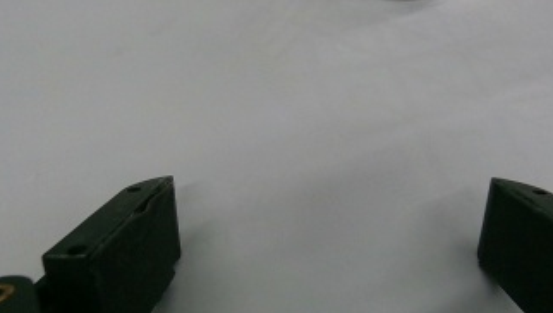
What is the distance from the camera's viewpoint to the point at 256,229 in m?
0.111

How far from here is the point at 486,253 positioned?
0.303 ft

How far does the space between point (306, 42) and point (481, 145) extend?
0.075 metres

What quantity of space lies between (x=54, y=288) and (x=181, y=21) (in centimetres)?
12.5

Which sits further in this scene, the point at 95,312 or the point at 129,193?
the point at 129,193

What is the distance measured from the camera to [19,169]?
0.413 ft

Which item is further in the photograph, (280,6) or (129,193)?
(280,6)

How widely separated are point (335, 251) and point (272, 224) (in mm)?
20

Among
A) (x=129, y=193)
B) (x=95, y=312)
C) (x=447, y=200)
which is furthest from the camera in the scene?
(x=447, y=200)

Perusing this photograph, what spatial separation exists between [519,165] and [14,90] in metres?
0.181

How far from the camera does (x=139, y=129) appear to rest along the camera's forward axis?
0.432ft

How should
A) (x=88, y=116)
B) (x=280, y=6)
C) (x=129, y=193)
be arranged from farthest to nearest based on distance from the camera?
(x=280, y=6) → (x=88, y=116) → (x=129, y=193)

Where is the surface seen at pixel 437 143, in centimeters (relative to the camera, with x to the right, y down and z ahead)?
(5.4, -0.4, 12.3)

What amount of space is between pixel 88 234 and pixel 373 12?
138 mm

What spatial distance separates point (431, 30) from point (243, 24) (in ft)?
0.251

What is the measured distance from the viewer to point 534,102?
12.9 cm

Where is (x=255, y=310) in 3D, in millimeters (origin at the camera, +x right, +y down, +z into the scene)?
(-6, 41, 99)

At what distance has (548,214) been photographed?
69 millimetres

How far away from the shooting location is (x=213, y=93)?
0.138 m

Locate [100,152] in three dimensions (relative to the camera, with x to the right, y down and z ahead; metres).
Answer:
(-0.059, -0.001, 0.128)

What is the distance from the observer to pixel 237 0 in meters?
0.165

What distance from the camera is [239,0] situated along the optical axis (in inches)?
6.48
